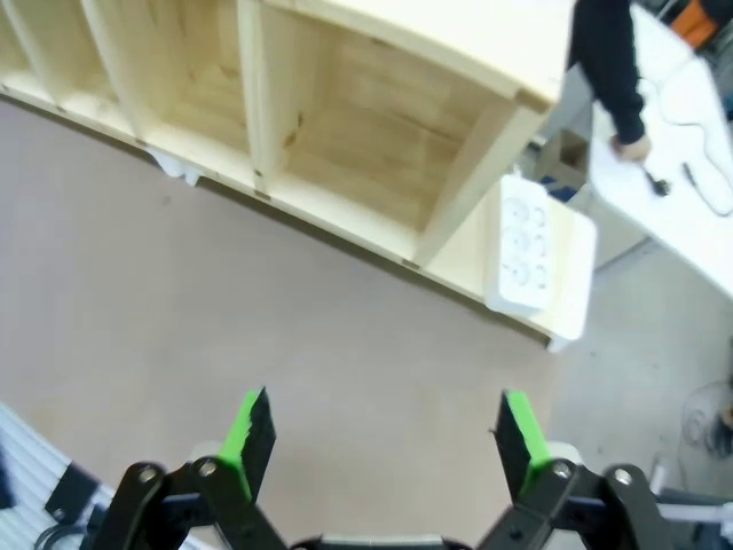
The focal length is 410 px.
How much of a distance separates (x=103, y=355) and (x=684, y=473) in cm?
238.7

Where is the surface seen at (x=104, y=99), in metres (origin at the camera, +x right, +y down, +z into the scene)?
(-0.375, -0.264, 0.466)

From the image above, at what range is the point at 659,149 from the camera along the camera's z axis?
78.2 centimetres

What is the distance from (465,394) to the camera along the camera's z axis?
49.9 cm

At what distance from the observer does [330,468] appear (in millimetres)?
443

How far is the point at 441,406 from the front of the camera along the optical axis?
490mm

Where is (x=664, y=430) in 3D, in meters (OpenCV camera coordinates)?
(1.450, 0.711, 1.564)

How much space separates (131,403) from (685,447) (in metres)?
2.33

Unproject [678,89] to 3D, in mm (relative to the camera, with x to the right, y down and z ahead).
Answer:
(989, -618, 944)

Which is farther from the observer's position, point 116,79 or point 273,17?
point 116,79

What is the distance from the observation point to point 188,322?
466 millimetres

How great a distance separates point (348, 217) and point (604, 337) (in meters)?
1.63

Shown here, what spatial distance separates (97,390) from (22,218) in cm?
29.6

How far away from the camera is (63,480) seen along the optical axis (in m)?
0.47

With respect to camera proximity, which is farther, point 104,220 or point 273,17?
point 104,220

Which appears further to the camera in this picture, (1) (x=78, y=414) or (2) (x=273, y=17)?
(1) (x=78, y=414)

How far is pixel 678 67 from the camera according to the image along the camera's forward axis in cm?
102.2

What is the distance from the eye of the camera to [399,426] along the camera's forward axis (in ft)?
1.55

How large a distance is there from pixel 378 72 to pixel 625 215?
54.9 centimetres

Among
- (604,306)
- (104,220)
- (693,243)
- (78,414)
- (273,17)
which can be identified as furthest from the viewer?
(604,306)

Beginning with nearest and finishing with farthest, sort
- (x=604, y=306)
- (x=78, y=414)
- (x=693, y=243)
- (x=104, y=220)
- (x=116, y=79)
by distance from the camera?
(x=116, y=79)
(x=78, y=414)
(x=104, y=220)
(x=693, y=243)
(x=604, y=306)

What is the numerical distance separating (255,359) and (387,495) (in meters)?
0.22

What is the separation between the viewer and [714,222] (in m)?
0.76
